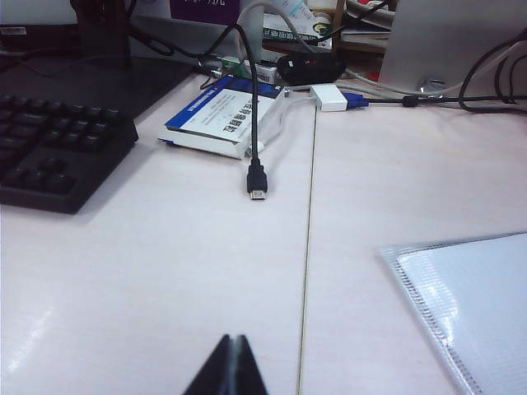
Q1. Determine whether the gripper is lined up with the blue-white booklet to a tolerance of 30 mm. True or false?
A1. false

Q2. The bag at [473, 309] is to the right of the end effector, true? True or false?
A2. true

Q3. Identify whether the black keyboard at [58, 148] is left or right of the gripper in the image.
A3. left

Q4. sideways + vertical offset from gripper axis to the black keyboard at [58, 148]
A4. left: 189 mm / down: 48 mm

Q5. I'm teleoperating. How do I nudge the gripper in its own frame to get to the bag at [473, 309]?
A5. right: 157 mm / down: 126 mm / forward: 139 mm

